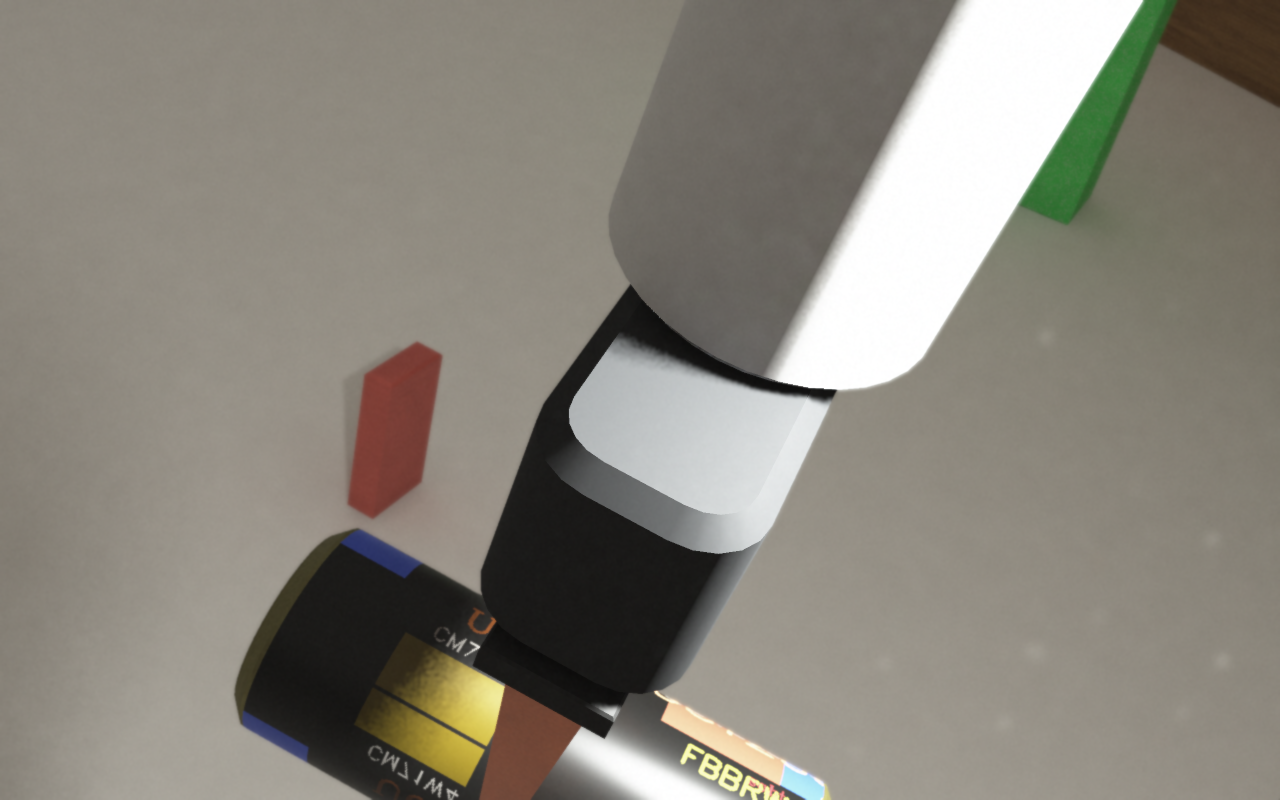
<question>Say the depth of the point at (167, 22). Tell me briefly.</question>
<answer>Estimated at 2822 mm.</answer>
<question>So how far is the point at (1007, 24) from the point at (690, 733)? Tell me briefly.</question>
<answer>Just about 199 mm.</answer>
<question>Checking: how far is the point at (801, 485) from my camera right now? Tell me briefly.</question>
<answer>I'd say 2028 mm.</answer>
<question>Distance of the point at (1007, 24) from the lens? Tell me briefly.</question>
<answer>Close to 168 mm.</answer>
<question>What's the distance between the point at (167, 22) and the point at (375, 188)? Tell me briefly.</question>
<answer>I get 708 mm.</answer>
<question>How far from the camera would you say the point at (818, 373) is? Tell me briefly.</question>
<answer>That's 209 mm.</answer>
<question>Tell me how much more distant the point at (375, 188) is than the point at (640, 391). Tell me briefly.</question>
<answer>2256 mm more distance.</answer>
<question>Where along the depth axis is the point at (690, 733), counting from the camera? Tell me briefly.</question>
<answer>Approximately 323 mm.</answer>
